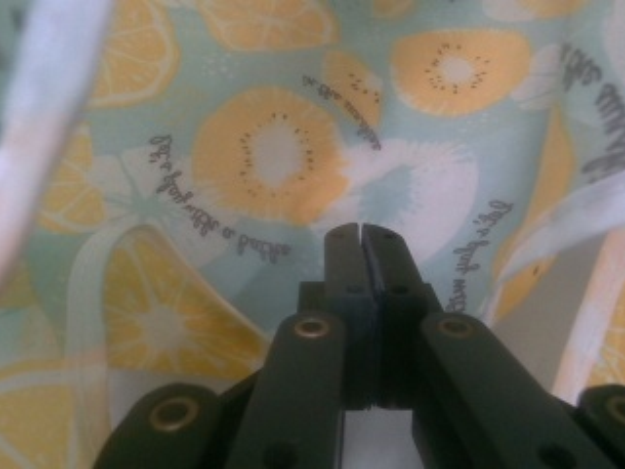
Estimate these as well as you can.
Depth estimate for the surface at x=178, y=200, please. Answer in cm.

11.5cm.

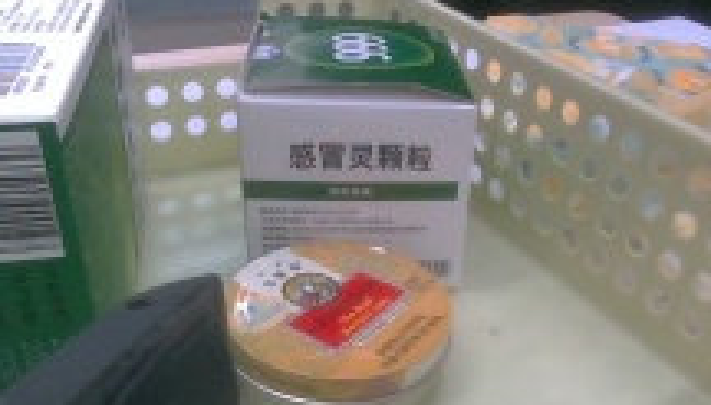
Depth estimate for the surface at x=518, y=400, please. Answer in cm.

22.2cm.

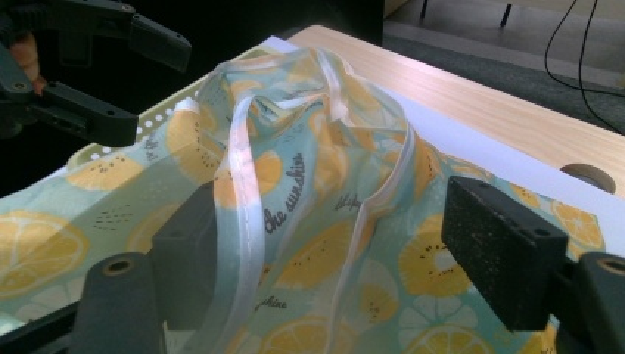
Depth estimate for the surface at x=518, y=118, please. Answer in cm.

40.7cm.

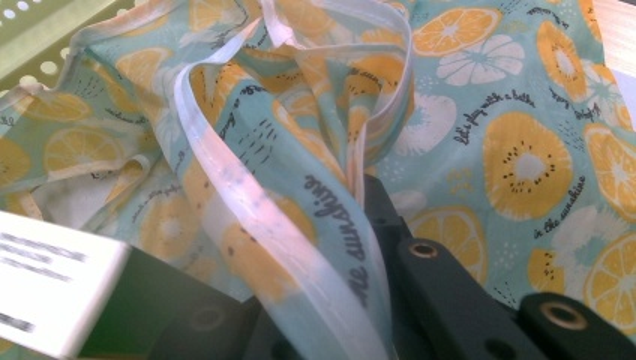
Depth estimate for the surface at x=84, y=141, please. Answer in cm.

22.1cm.

